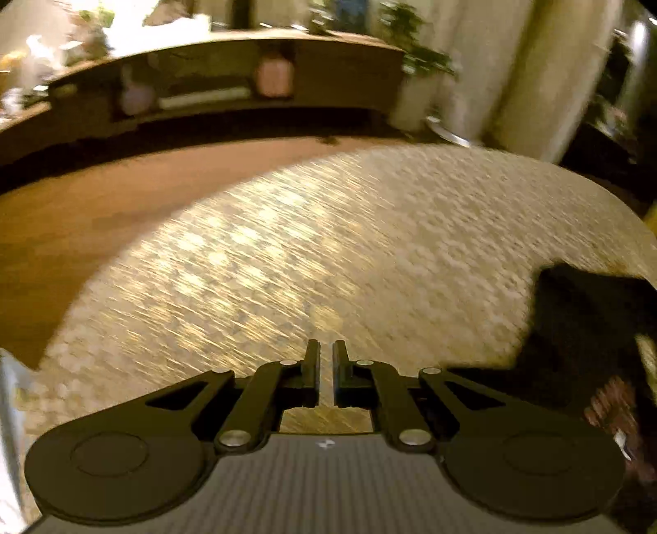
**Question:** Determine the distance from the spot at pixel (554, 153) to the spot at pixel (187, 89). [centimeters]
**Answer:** I get 185.9 centimeters.

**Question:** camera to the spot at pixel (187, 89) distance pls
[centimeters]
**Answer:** Around 104.8 centimeters.

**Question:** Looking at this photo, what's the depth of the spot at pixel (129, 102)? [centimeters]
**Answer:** 94.3 centimeters from the camera.

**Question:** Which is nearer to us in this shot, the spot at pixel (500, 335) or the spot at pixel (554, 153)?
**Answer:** The spot at pixel (500, 335), by the look of it.

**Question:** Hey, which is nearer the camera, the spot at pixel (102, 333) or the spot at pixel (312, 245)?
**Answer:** The spot at pixel (102, 333), by the look of it.

